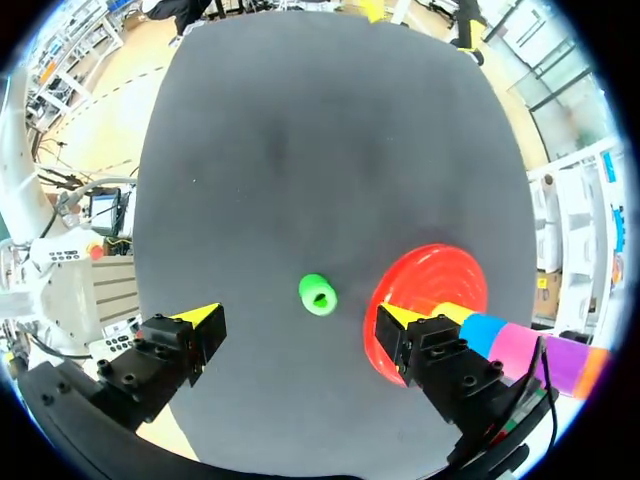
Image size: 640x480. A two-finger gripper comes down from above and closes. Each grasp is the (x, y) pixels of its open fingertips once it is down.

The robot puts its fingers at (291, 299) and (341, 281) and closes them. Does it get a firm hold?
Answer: Yes

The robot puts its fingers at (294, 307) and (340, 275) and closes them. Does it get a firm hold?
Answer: Yes

